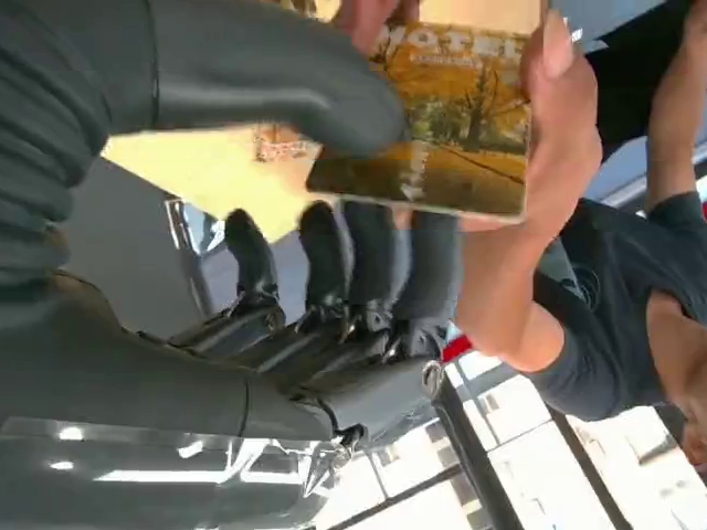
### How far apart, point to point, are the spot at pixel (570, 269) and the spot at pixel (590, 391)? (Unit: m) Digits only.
0.165

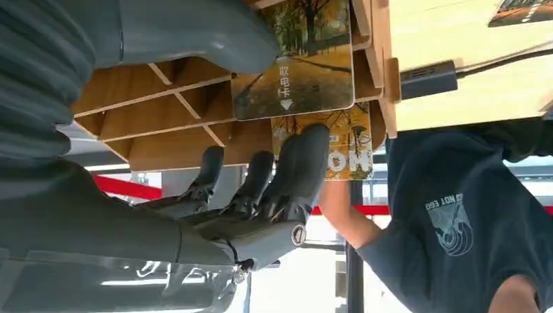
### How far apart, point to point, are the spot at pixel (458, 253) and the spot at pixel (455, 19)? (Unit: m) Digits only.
0.511

